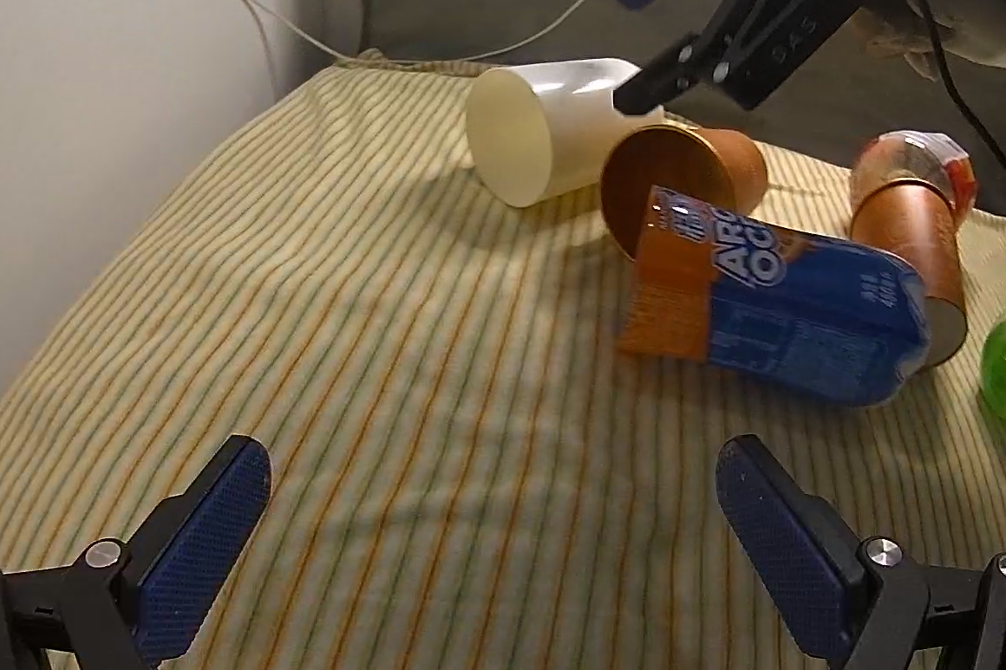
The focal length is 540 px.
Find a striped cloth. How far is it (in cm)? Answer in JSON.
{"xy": [492, 563], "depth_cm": 14.1}
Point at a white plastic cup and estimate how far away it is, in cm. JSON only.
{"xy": [545, 129], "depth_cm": 23.9}
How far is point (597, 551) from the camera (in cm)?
14.6
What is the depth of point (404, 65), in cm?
44.2
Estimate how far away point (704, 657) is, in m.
0.118
